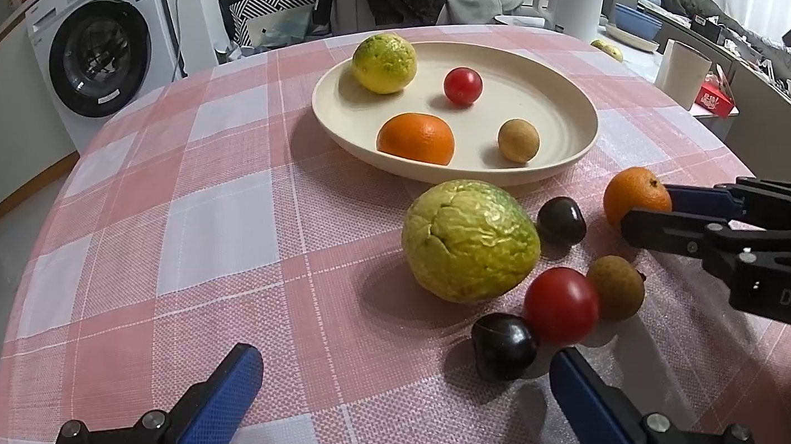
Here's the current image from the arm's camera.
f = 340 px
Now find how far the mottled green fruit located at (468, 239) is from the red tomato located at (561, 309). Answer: ~1.7 inches.
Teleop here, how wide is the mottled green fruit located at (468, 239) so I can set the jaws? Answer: ~1.8 inches.
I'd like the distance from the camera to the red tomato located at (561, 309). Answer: ~4.5 inches.
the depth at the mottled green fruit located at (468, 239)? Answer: ~4.4 inches.
